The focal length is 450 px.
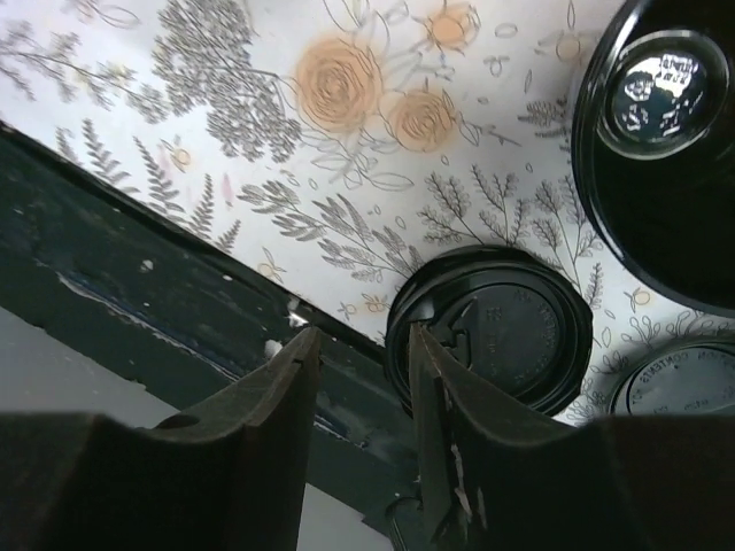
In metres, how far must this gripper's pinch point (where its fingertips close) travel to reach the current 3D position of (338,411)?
0.15

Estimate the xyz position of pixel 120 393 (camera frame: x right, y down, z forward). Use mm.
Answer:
(-178, 81, 321)

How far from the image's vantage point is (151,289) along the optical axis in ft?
0.92

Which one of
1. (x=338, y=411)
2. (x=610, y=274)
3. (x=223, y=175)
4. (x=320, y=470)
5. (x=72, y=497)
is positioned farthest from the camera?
(x=320, y=470)

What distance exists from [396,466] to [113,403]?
0.692 ft

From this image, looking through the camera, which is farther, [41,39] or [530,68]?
[41,39]

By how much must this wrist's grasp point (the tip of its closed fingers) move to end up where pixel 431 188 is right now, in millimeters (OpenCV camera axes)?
(31, -63, 65)

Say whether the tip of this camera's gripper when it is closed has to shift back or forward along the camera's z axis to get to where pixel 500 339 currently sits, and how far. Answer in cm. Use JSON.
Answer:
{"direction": "forward", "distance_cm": 6.2}

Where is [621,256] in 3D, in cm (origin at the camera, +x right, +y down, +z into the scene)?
(5.9, -0.6, 10.5)

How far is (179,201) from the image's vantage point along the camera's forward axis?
0.25m

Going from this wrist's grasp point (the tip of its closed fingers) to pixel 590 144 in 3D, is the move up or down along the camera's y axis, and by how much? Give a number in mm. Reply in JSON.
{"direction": "up", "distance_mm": 49}

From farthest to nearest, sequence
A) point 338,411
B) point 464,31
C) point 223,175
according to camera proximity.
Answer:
point 338,411, point 223,175, point 464,31

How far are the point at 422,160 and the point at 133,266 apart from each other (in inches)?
7.35

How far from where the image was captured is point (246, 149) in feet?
0.74

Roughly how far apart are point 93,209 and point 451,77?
0.22 metres

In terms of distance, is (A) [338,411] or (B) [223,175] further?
(A) [338,411]

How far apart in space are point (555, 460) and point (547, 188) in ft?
0.60

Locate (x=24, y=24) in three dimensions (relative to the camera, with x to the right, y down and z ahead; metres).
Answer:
(-0.171, -0.128, 0.223)

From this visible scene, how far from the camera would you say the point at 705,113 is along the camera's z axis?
171 millimetres

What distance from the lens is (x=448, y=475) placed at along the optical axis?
77mm

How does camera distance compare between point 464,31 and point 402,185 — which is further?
point 402,185

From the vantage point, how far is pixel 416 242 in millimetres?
227

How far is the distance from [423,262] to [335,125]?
79 millimetres

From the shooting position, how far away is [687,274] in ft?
0.37

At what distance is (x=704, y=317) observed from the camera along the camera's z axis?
210 millimetres

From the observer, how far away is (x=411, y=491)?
0.30 meters

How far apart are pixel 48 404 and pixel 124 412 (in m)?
0.07
